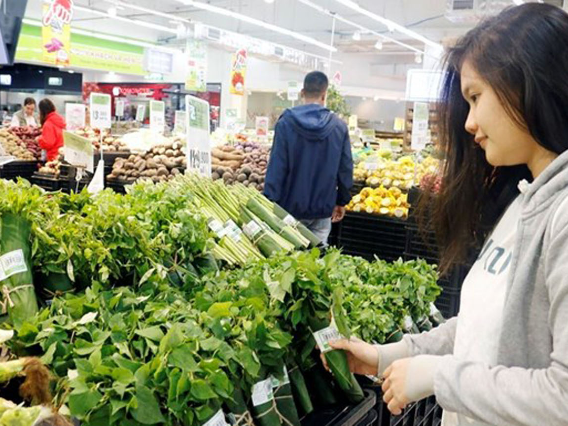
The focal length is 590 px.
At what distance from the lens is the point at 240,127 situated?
37.2 ft

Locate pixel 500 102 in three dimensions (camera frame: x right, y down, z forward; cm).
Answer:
(40, -21, 110)

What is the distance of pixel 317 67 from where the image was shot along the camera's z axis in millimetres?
19024

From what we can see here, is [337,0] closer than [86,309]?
No

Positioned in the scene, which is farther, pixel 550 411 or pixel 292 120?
pixel 292 120

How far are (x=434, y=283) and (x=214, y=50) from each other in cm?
2062

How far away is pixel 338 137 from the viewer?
4.28 metres

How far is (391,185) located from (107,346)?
4.52 metres

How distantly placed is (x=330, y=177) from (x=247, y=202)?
1.65 meters

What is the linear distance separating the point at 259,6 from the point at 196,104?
1552 cm

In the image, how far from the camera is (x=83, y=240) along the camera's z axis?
63.5 inches

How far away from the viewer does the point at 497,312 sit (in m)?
1.13

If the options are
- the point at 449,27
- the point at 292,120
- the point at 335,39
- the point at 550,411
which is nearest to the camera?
the point at 550,411

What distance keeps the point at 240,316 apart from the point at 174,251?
62cm

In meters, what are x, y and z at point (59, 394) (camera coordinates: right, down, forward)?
(-0.44, 0.36, 1.17)

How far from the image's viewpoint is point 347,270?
1808 millimetres

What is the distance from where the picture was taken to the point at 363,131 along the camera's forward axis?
38.0 feet

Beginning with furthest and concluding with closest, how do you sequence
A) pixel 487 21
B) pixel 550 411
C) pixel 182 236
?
pixel 182 236, pixel 487 21, pixel 550 411

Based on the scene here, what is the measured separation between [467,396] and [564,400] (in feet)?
0.53

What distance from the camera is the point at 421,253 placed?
422 centimetres

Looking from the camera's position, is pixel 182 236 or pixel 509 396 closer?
pixel 509 396

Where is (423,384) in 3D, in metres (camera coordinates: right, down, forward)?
(0.27, 0.34, 1.15)

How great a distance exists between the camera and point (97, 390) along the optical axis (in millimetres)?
1037
